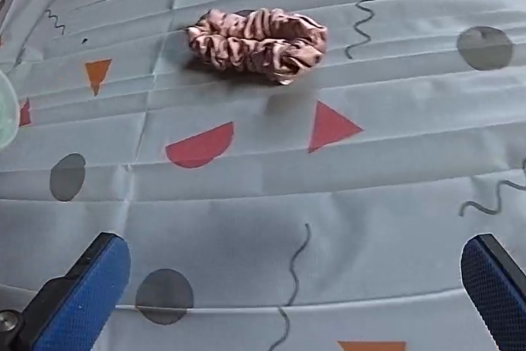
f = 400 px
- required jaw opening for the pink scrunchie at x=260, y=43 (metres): 0.039
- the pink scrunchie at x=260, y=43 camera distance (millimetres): 204
